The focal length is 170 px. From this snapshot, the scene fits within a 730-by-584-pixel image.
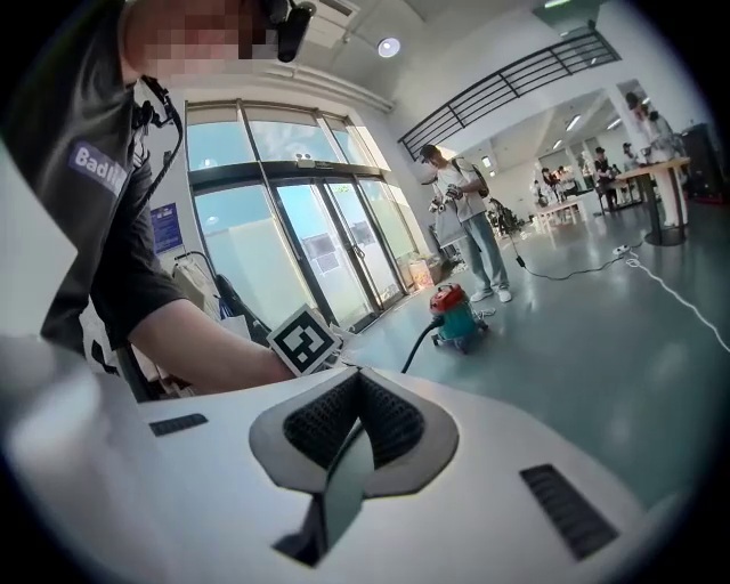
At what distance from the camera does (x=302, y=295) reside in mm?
2105

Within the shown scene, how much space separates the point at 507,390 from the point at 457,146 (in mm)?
4733

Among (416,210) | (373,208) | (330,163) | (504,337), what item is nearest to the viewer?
(504,337)

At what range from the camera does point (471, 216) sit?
137.5 cm

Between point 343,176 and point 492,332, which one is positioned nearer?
point 492,332

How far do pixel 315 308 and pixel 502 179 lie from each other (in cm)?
835.0

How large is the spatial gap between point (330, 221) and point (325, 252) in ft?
1.691

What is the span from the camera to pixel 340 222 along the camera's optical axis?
2584mm

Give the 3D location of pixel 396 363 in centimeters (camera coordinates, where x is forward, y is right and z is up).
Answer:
(141.8, 30.9, -66.4)

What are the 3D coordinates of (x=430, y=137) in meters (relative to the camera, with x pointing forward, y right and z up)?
(3.399, 1.770, 3.807)

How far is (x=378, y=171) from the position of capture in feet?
11.207

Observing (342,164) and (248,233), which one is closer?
(248,233)

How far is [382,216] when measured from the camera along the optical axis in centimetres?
331.1

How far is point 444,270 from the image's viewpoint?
340.2 cm

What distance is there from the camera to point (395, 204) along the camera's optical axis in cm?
359.3

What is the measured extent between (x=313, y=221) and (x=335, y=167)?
125.1cm

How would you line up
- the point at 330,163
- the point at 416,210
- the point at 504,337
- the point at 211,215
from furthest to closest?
the point at 416,210 > the point at 330,163 > the point at 211,215 > the point at 504,337

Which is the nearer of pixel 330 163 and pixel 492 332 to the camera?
pixel 492 332

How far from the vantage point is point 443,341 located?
4.322ft

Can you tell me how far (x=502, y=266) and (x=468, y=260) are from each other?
0.357 metres

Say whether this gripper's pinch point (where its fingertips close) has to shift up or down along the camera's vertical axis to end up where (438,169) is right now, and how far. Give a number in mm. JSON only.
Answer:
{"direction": "up", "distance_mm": 1251}

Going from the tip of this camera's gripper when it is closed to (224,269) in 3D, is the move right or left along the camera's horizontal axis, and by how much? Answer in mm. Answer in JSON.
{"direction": "left", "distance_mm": 1481}

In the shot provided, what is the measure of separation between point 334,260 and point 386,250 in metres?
1.107

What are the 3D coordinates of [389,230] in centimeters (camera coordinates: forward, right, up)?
(334.7, 57.4, 112.8)

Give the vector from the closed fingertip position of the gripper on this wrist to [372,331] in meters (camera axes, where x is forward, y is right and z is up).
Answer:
(2.235, 0.166, -0.559)

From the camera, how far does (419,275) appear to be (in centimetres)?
318.2

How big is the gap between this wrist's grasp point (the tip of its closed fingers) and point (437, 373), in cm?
124.5
